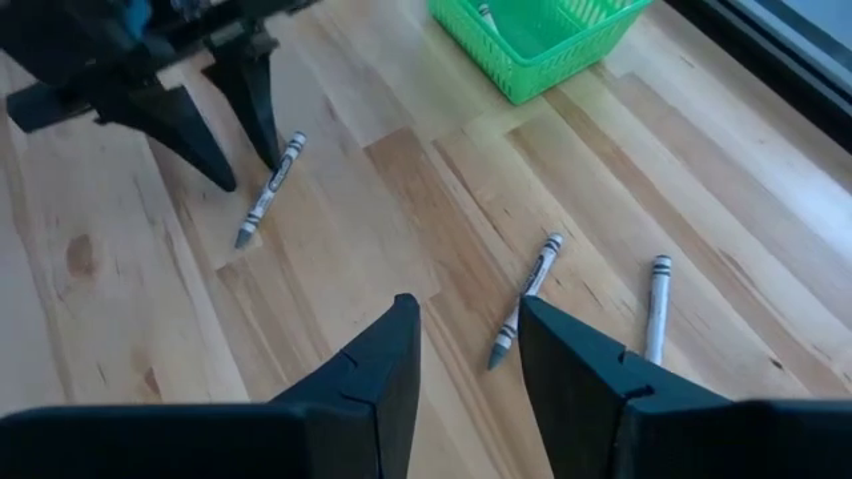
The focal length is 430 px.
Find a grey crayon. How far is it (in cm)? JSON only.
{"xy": [297, 144], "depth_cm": 30.7}
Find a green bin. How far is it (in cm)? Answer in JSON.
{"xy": [507, 52], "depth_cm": 26.6}
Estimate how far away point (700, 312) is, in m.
0.252
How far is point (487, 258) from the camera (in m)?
0.270
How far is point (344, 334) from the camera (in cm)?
25.6
